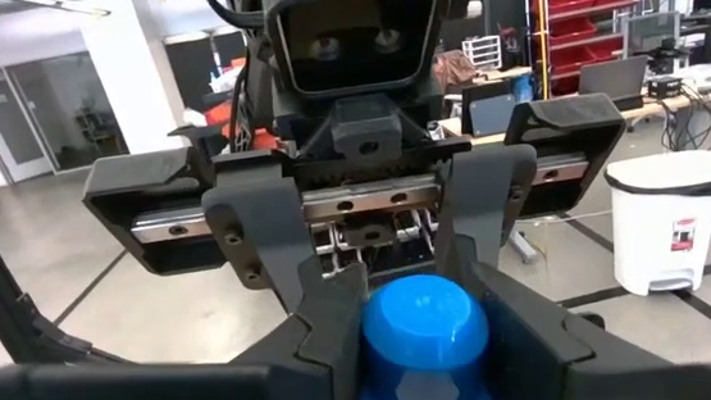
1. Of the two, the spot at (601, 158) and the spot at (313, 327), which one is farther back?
The farther one is the spot at (601, 158).
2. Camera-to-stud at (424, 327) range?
79 mm from the camera.
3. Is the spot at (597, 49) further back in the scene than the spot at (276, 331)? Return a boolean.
true
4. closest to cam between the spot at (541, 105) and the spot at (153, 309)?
The spot at (541, 105) is the nearer one.
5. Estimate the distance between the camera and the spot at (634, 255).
The depth is 1879 mm.
